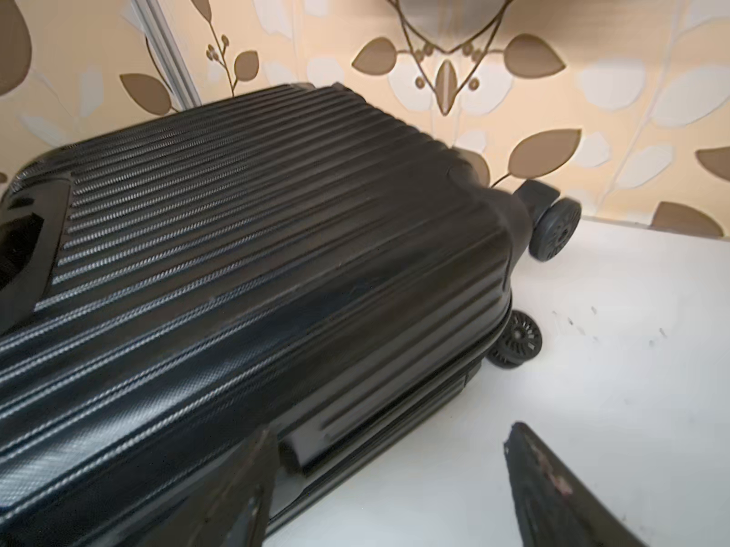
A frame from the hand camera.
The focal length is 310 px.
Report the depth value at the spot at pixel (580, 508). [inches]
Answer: About 2.4 inches.
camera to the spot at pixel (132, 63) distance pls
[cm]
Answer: Depth: 63.9 centimeters.
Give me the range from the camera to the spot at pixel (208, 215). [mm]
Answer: I'd say 208 millimeters.
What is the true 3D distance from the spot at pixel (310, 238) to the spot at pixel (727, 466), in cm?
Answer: It comes to 39.5 centimeters.
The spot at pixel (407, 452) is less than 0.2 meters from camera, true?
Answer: no
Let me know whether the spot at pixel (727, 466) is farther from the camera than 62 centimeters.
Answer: no
